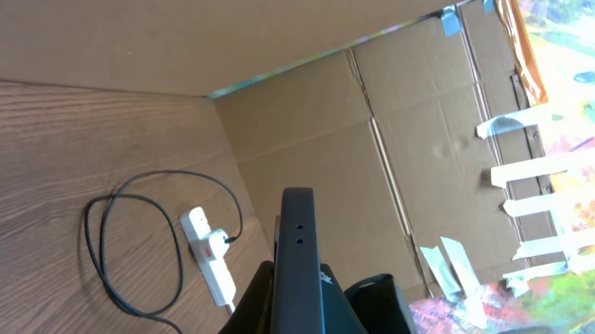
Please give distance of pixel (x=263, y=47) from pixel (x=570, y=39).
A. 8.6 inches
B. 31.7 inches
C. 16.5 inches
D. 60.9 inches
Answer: B. 31.7 inches
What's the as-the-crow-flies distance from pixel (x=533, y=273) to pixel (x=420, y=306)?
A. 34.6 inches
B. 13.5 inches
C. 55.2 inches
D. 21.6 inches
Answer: B. 13.5 inches
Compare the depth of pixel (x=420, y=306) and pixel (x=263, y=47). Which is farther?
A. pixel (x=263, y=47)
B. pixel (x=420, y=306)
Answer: B. pixel (x=420, y=306)
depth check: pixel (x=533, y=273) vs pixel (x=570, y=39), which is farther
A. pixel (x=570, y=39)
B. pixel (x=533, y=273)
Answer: B. pixel (x=533, y=273)
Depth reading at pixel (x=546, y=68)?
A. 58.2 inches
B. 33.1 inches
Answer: B. 33.1 inches
